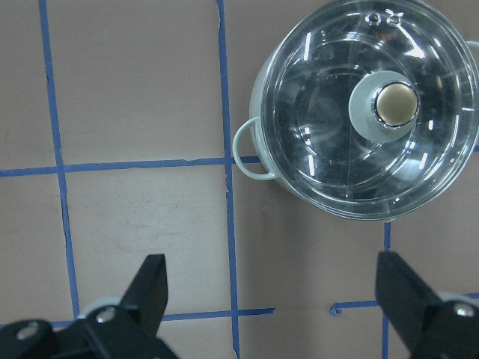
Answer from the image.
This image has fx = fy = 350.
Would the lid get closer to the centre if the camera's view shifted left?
No.
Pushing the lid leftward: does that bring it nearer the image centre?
Yes.
